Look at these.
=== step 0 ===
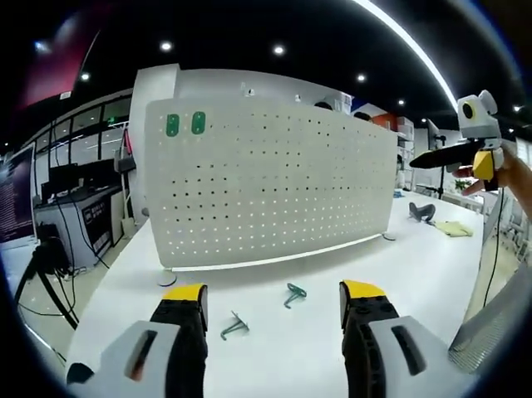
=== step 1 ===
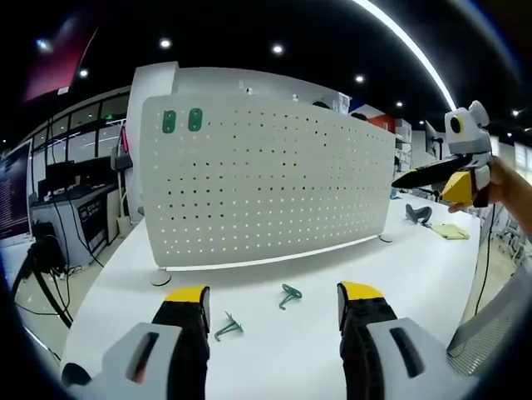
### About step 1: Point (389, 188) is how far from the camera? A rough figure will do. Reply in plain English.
About 0.51 metres.

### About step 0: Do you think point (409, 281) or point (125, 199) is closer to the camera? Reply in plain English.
Point (409, 281), I think.

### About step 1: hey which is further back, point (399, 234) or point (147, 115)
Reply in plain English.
Point (399, 234) is more distant.

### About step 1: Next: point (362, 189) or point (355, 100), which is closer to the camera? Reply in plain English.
That's point (362, 189).

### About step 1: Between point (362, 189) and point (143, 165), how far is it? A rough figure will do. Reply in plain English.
Straight line: 0.54 metres.

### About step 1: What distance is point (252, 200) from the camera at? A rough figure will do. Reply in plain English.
Roughly 0.36 metres from the viewpoint.

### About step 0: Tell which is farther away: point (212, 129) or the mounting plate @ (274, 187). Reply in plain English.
It's the mounting plate @ (274, 187).

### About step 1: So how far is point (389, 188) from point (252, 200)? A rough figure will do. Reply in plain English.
approx 0.48 metres

